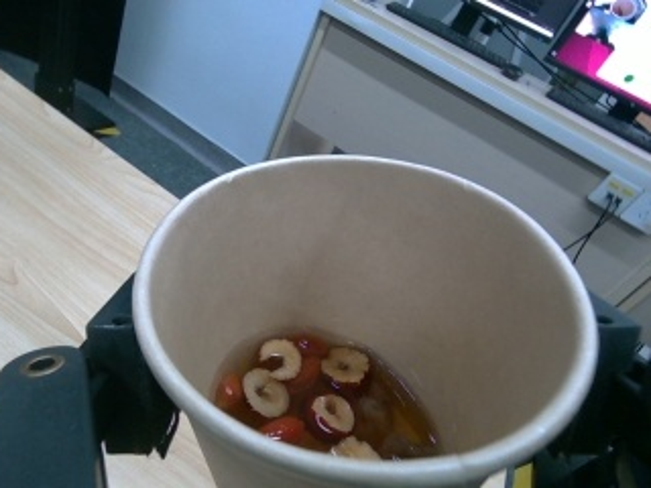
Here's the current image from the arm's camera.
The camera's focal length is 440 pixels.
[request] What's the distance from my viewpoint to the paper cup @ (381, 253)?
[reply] About 11.6 cm from the camera.
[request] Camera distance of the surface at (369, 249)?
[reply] Approximately 11.7 cm.
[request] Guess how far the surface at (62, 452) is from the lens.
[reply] It's 4.8 cm away.
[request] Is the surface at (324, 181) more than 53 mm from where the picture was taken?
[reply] Yes
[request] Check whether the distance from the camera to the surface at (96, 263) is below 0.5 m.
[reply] Yes
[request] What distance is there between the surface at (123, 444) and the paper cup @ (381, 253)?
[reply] I'd say 7.3 cm.
